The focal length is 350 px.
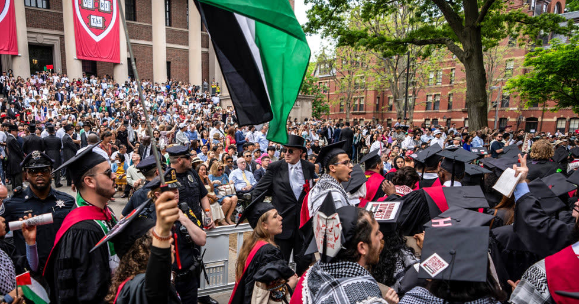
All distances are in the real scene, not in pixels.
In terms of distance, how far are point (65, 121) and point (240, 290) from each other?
1205cm

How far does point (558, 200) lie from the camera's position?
12.2ft

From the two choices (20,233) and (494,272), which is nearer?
(494,272)

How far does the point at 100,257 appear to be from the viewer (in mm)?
2470

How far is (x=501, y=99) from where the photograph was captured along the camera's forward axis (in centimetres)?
4118

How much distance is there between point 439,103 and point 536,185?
47.0 m

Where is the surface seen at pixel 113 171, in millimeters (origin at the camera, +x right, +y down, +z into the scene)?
(-5346, 586, 10503)

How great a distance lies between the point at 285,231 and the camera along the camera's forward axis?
5.02 meters

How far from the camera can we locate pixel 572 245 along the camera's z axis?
241cm

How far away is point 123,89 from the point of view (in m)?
25.1

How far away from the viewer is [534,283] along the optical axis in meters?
2.47

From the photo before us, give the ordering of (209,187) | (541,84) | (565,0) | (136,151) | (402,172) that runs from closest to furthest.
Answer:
(402,172) < (209,187) < (136,151) < (541,84) < (565,0)

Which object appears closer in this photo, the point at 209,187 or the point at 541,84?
the point at 209,187

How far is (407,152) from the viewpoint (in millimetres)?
10676

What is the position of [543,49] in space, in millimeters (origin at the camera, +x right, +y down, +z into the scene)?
(15977, -6423, 22172)

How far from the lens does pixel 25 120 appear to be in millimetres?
17321

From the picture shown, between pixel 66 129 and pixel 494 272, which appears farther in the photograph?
pixel 66 129

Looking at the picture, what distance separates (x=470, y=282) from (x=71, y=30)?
31.5 meters

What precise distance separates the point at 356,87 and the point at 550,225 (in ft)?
141

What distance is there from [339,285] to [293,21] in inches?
80.6

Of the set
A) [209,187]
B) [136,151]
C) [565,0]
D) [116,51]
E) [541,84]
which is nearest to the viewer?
[209,187]

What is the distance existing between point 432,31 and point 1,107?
813 inches

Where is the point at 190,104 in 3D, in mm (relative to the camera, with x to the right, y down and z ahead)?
(-7463, -3520, 26022)
